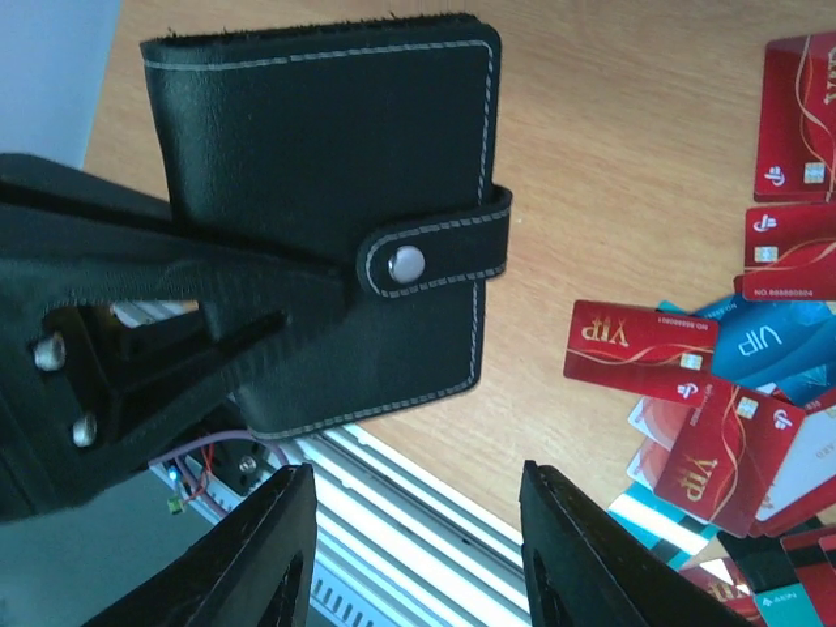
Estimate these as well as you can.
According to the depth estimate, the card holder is 11 centimetres from the camera.
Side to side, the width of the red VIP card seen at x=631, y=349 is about 5 centimetres.
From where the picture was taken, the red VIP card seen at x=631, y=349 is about 33 centimetres away.
